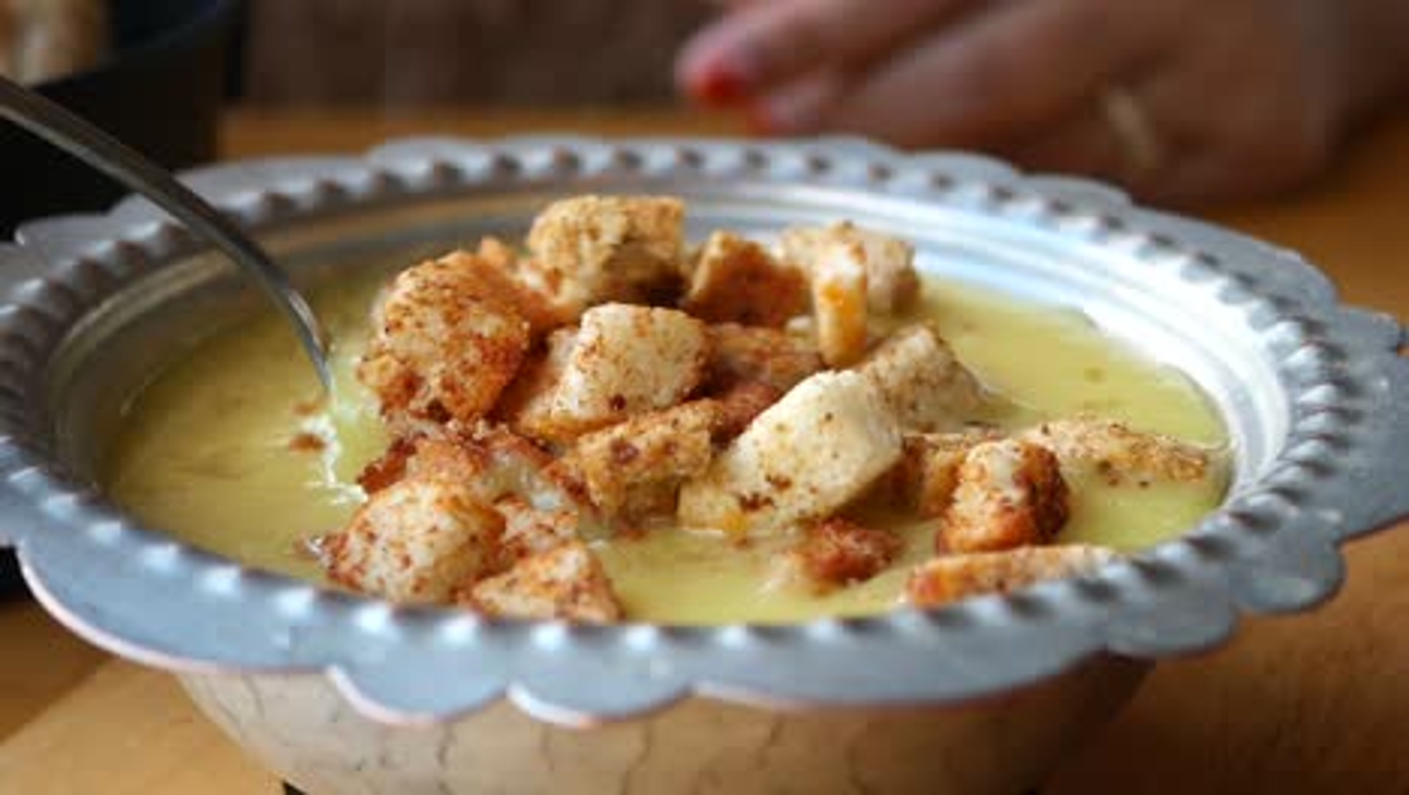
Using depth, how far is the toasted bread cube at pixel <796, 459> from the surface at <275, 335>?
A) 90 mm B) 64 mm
A
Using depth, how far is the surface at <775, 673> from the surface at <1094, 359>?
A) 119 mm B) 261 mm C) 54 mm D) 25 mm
A
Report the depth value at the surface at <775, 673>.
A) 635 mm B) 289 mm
B
